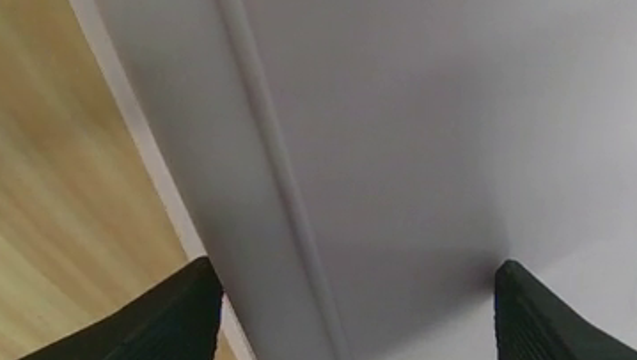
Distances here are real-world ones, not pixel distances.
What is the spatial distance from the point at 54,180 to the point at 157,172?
2.4cm

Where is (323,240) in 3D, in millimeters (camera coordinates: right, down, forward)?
(1, 9, 118)

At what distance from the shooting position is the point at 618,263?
15.0 cm

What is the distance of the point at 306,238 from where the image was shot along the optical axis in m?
0.116

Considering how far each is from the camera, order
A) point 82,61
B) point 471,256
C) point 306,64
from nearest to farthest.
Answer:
point 306,64 < point 471,256 < point 82,61

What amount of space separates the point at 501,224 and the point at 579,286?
0.108 ft

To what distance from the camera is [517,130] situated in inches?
4.63

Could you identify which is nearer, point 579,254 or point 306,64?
point 306,64

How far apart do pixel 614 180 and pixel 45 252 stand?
0.144m

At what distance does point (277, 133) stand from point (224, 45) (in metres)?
0.015

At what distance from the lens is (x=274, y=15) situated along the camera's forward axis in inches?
3.64

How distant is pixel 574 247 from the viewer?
14.1 centimetres

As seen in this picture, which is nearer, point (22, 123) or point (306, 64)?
point (306, 64)

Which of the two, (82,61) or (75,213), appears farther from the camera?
(75,213)

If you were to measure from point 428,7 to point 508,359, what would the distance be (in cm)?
6.0

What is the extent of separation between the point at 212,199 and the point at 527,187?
0.053 metres

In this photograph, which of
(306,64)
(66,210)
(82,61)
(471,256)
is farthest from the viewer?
(66,210)

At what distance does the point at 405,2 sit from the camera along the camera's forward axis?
0.318 feet

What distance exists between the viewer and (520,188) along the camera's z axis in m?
0.126

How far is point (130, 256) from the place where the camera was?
0.707 ft

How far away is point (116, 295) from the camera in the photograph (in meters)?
0.222

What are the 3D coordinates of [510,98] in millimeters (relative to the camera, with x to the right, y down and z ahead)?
(29, -12, 113)

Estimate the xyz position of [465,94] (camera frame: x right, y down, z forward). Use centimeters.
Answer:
(2.2, -1.2, 11.0)
